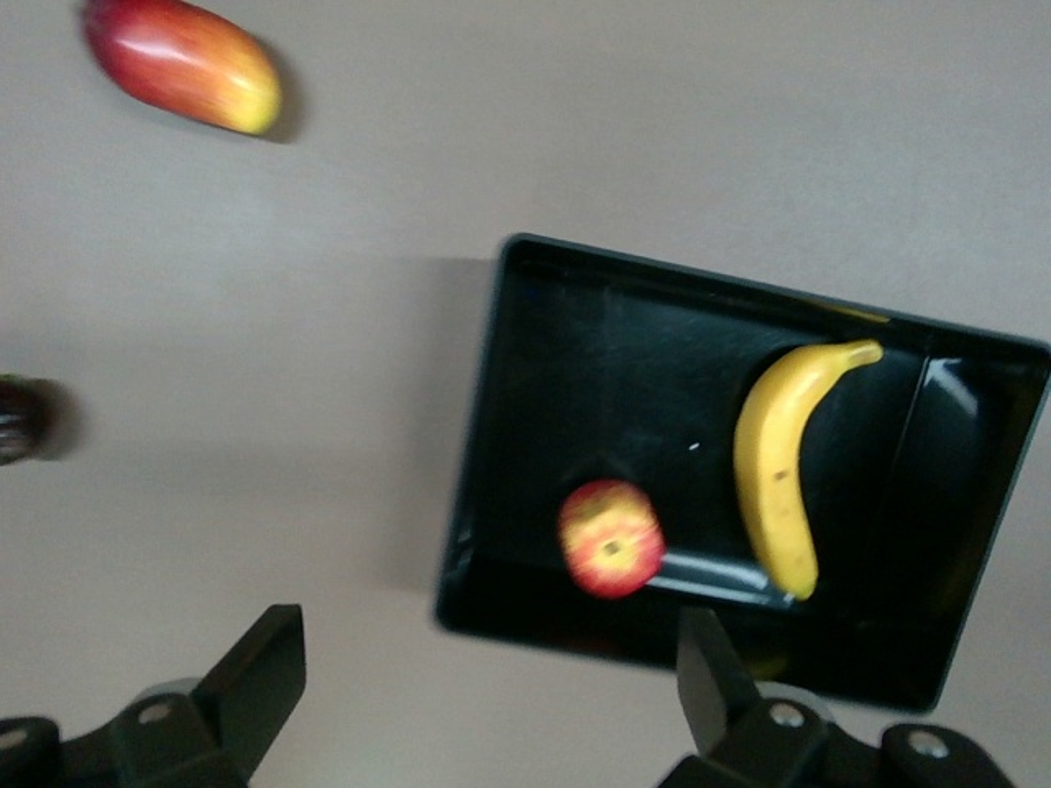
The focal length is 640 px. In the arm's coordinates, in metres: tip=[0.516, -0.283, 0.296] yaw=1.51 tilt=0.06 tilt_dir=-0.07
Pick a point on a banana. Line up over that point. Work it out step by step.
Banana: pixel (782, 401)
Going straight down, the gripper lands at: (516, 424)
Gap right in the picture ≈ 0.178 m
Gap up in the picture ≈ 0.020 m
Picture right, in the arm's axes = (cos(yaw), sin(yaw)) = (cos(1.51), sin(1.51)) = (0.061, 0.998)
Picture up, in the arm's axes = (-sin(yaw), cos(yaw)) = (-0.998, 0.061)
Move = gap right · picture right + gap up · picture up = 0.178 · (0.061, 0.998) + 0.020 · (-0.998, 0.061) = (-0.009, 0.179) m
New position = tip + move = (0.516, -0.283) + (-0.009, 0.179) = (0.507, -0.104) m
Length of the move = √((-0.009)² + 0.179²) = 0.179 m
Lined up before moving (within 0.02 m)? 0.179 ≥ 0.02, so no
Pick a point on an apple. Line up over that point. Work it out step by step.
Apple: pixel (611, 537)
Going straight down, the gripper lands at: (516, 424)
Gap right in the picture ≈ 0.062 m
Gap up in the picture ≈ -0.064 m
Picture right, in the arm's axes = (cos(yaw), sin(yaw)) = (cos(1.51), sin(1.51)) = (0.061, 0.998)
Picture up, in the arm's axes = (-sin(yaw), cos(yaw)) = (-0.998, 0.061)
Move = gap right · picture right + gap up · picture up = 0.062 · (0.061, 0.998) + (-0.064) · (-0.998, 0.061) = (0.068, 0.058) m
New position = tip + move = (0.516, -0.283) + (0.068, 0.058) = (0.584, -0.225) m
Length of the move = √(0.068² + 0.058²) = 0.089 m
Lined up before moving (within 0.02 m)? 0.089 ≥ 0.02, so no
